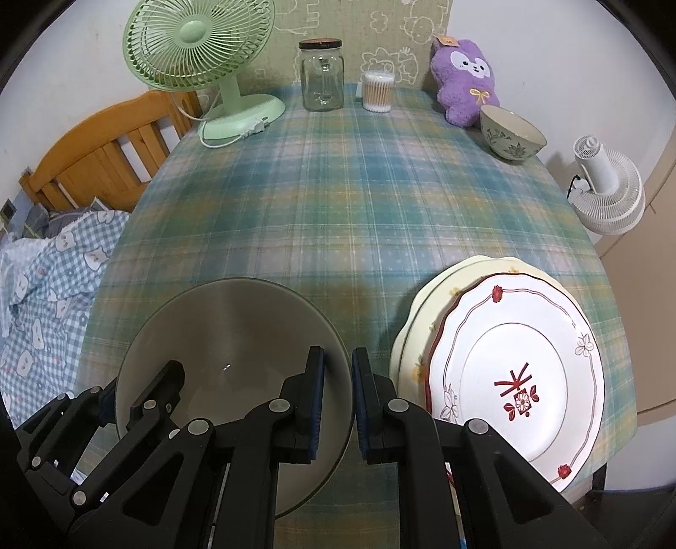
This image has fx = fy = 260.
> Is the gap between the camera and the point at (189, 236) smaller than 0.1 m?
no
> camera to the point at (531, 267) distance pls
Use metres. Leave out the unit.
0.183
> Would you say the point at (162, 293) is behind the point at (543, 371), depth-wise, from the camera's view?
yes
